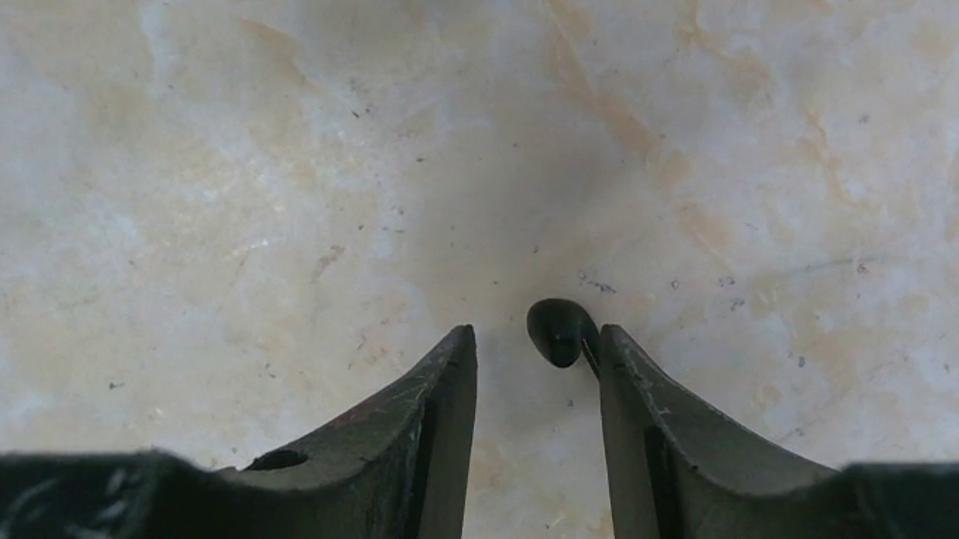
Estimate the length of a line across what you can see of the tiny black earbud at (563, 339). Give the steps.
True size ≈ 1.8 cm
Opposite edges: (562, 367), (565, 298)
Apparent size = sqrt((565 - 562)^2 + (367 - 298)^2) = 69 px
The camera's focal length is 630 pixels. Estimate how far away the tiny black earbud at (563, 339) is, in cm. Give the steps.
Distance = focal length * true size / apparent size = 630 * 1.8 / 69 = 16.4 cm
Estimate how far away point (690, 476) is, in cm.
6.7
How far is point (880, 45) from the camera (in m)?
0.17
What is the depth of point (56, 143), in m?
0.14
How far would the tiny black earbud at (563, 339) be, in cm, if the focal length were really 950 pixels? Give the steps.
Distance = focal length * true size / apparent size = 950 * 1.8 / 69 = 24.8 cm
